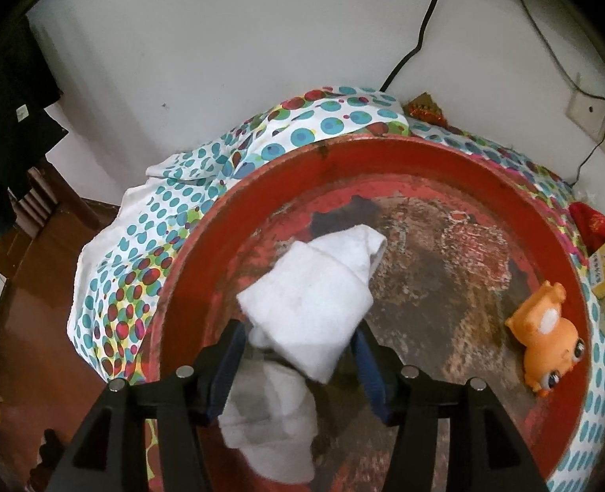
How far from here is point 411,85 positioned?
0.847ft

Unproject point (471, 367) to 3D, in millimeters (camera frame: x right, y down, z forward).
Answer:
(113, 78, 117)

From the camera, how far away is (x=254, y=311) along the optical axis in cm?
11.2

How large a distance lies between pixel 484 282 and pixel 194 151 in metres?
0.541

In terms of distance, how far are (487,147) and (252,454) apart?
1.329 feet

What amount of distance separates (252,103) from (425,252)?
373 millimetres

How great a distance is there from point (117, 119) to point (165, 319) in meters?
0.694

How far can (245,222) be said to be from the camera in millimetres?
174

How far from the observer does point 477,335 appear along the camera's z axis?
128 millimetres

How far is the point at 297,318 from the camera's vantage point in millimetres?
104

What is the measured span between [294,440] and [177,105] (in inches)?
22.28

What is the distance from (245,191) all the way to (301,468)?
0.561 ft

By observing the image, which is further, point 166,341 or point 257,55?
point 257,55

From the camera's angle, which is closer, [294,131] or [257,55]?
[294,131]

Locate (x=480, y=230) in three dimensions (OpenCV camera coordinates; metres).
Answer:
(0.158, -0.016, 0.174)

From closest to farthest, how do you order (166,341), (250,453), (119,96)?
(250,453) → (166,341) → (119,96)

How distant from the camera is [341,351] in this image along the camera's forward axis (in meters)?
0.105

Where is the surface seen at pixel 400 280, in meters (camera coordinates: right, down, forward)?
(0.068, 0.023, 0.156)

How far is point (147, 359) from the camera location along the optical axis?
133 mm

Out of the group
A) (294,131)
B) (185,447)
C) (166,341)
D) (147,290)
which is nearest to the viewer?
(185,447)

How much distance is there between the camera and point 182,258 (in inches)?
5.24

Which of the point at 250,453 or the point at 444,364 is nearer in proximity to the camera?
the point at 250,453

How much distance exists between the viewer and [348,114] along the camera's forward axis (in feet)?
0.783
